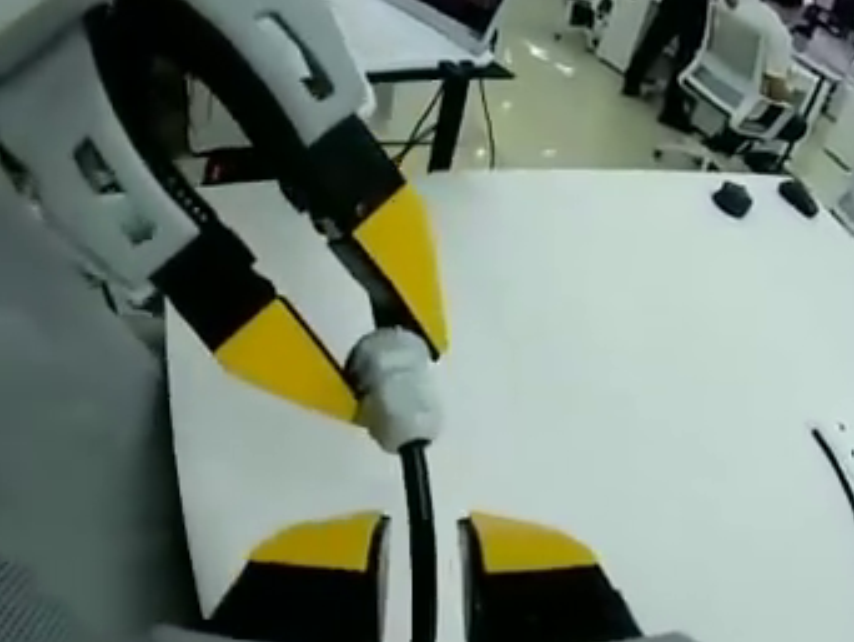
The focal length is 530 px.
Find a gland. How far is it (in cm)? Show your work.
Pixel: (395, 388)
Edges: (357, 398), (435, 379)
Apparent span = √((435 - 357)² + (398 - 379)²) = 80 px
Real span ≈ 2.0 cm
Distance from the camera = focal length · real span / apparent span = 530 · 2.0 / 80 = 13.2 cm
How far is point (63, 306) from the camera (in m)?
0.25
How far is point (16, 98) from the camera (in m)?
0.08
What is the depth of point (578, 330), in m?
0.46
